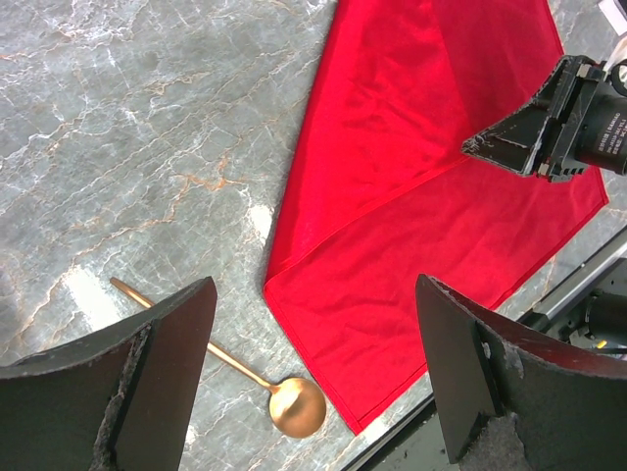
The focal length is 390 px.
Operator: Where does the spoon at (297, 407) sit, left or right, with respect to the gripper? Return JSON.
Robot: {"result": "left"}
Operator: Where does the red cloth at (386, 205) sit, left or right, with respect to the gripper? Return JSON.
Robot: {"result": "right"}
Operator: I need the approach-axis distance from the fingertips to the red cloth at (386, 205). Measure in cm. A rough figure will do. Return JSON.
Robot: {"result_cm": 18}
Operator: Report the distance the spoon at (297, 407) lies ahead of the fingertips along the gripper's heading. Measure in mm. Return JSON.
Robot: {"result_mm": 16}
